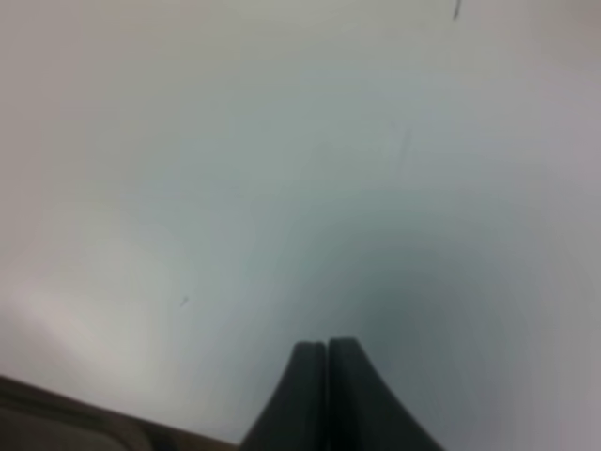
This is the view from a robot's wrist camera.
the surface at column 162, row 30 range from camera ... 12 in
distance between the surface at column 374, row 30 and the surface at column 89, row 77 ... 6 in
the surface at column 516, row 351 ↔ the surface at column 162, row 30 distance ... 10 in
